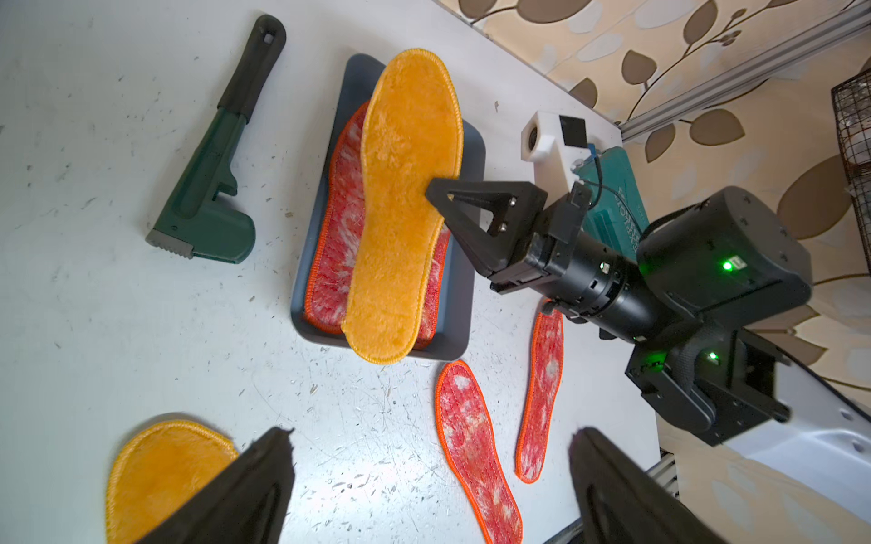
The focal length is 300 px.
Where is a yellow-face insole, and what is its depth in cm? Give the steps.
Pixel: (413, 127)
Edge pixels: (388, 363), (422, 50)
Apparent size = √((422 - 388)² + (363 - 50)²) = 315 px
Physical size ≈ 22.8 cm
Distance from the camera = focal length × physical size / apparent size = 300 × 22.8 / 315 = 21.7 cm
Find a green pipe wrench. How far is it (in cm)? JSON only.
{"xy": [198, 227], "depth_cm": 22.6}
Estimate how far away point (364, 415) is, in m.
0.297
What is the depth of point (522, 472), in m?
0.399
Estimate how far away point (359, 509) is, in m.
0.283
